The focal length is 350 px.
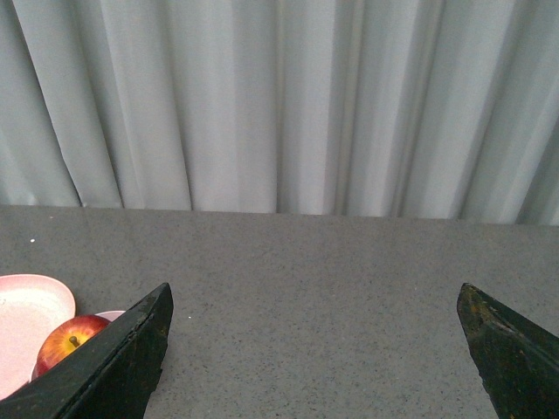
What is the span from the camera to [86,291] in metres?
0.503

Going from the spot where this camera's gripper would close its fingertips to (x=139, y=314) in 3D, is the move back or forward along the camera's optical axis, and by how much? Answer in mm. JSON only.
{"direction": "back", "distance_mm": 18}

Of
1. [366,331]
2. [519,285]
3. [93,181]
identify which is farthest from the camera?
[93,181]

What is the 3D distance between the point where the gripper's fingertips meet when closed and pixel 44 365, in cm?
32.7

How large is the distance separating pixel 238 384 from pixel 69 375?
0.350 meters

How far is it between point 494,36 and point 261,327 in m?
0.553

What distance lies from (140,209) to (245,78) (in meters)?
0.339

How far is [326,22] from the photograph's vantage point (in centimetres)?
52.3

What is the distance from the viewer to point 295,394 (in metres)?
0.369

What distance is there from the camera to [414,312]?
47.3cm

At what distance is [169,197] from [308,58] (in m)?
0.368

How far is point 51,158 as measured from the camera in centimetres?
64.2

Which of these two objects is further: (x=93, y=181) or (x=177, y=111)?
(x=93, y=181)

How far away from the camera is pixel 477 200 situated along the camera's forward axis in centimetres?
72.0

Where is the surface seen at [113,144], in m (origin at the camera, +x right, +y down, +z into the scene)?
(-0.310, -0.130, 0.647)

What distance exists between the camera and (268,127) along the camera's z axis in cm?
61.7

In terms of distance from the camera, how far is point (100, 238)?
0.615m

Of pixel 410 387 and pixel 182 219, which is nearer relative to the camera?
pixel 410 387

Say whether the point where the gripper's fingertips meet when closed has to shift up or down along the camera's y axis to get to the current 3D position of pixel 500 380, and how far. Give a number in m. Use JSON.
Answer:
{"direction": "down", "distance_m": 0.017}

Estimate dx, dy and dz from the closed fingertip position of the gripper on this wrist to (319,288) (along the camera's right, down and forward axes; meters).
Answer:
(0.050, 0.087, 0.410)

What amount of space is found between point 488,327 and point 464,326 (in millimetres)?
12

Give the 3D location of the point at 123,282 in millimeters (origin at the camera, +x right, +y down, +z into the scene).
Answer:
(-234, 103, 519)

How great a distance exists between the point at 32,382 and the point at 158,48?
0.582 m

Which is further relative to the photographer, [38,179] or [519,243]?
[38,179]

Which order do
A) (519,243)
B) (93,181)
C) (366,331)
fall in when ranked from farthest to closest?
(93,181), (519,243), (366,331)

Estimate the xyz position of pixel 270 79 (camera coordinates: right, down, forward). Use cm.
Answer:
(-1.6, -22.4, 57.9)

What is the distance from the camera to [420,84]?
0.607m
